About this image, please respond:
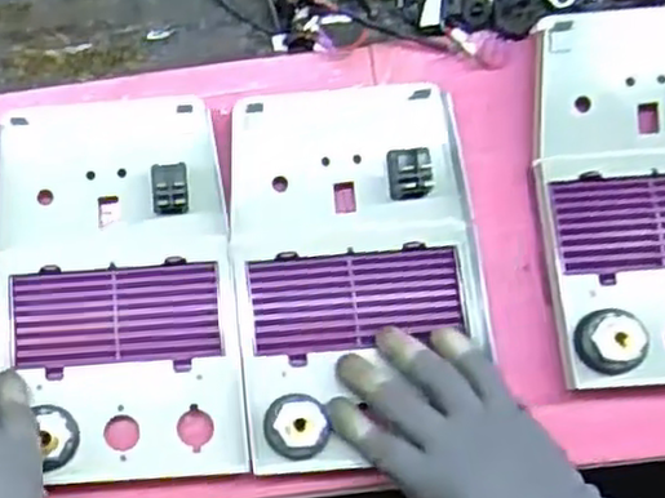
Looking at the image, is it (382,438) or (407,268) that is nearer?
(382,438)

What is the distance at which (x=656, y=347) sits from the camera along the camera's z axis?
1.920 feet

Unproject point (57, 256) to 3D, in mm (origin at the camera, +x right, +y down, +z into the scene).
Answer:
(-175, 4, 537)

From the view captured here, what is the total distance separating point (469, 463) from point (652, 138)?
0.256 meters

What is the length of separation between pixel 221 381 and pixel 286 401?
0.134 ft

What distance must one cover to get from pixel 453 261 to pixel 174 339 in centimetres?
18.3

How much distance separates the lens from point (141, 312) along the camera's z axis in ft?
1.783

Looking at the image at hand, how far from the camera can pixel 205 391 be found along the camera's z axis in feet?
1.748

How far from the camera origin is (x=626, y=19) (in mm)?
617

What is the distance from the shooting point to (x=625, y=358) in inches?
22.56

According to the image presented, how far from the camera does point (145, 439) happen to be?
1.717 ft

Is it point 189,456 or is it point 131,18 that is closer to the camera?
point 189,456

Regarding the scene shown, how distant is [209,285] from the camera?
1.798ft

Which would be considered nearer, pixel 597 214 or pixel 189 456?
pixel 189 456

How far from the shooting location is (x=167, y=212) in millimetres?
544

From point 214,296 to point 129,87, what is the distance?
0.155 meters

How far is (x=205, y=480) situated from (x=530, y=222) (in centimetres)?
26.8

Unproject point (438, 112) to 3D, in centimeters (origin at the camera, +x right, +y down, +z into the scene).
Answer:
(6.3, -8.7, 58.8)

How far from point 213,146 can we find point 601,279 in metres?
0.257

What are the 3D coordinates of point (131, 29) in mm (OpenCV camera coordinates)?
(-138, -151, 588)

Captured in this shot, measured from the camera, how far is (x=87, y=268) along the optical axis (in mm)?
541
